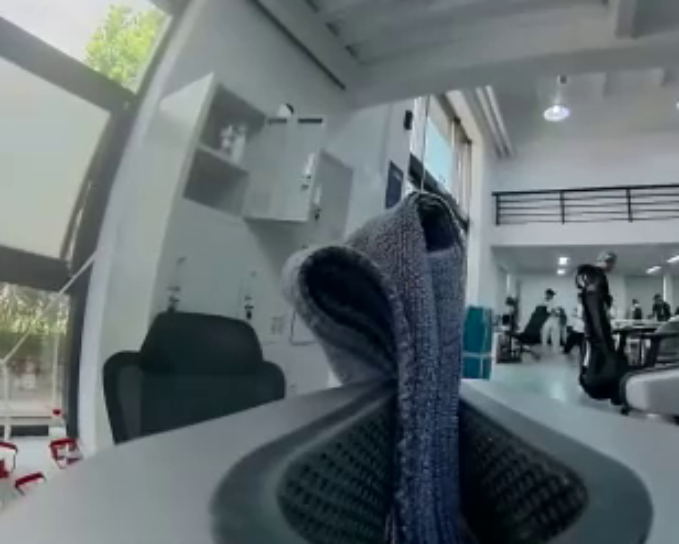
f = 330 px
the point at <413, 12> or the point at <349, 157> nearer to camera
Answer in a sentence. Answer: The point at <413, 12> is closer.
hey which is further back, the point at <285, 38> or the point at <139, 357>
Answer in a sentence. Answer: The point at <285, 38> is more distant.
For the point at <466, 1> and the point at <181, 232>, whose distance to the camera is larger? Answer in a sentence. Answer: The point at <466, 1>, it's more distant.
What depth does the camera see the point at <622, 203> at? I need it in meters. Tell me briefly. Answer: Approximately 5.43 m.
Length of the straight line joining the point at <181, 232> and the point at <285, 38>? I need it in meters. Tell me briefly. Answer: Roughly 1.57 m.
